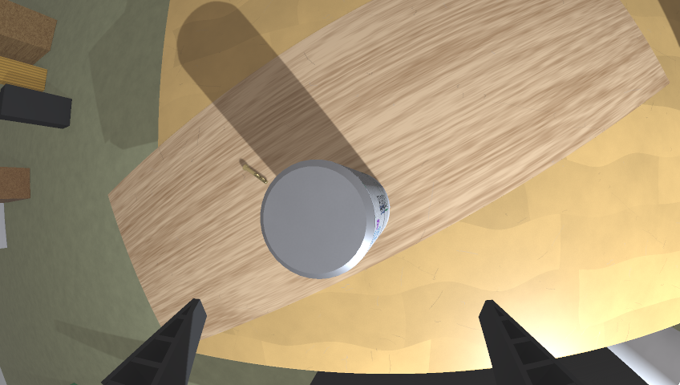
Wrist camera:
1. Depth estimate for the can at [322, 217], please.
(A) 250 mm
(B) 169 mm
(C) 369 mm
(B) 169 mm
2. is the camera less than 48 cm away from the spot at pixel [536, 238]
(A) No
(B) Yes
(B) Yes
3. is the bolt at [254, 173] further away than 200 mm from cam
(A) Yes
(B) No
(A) Yes
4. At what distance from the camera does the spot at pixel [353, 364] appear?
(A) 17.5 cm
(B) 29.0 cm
(B) 29.0 cm
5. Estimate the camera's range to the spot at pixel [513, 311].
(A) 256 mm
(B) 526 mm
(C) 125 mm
(A) 256 mm
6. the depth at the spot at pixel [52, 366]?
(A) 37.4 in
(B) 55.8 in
(B) 55.8 in
